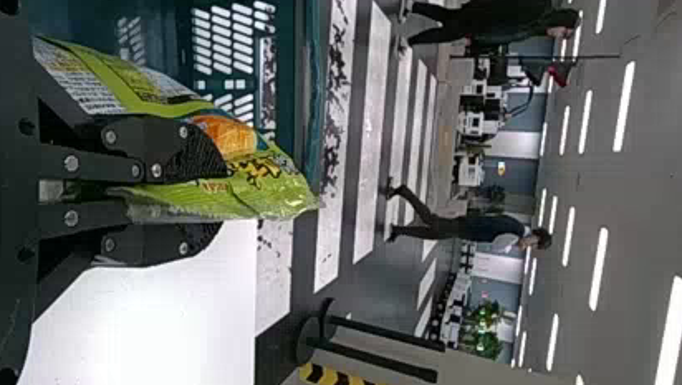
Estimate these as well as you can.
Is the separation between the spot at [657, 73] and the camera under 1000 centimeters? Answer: yes
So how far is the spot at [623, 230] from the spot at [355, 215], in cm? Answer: 384.4
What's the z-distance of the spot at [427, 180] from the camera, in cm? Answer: 632.3
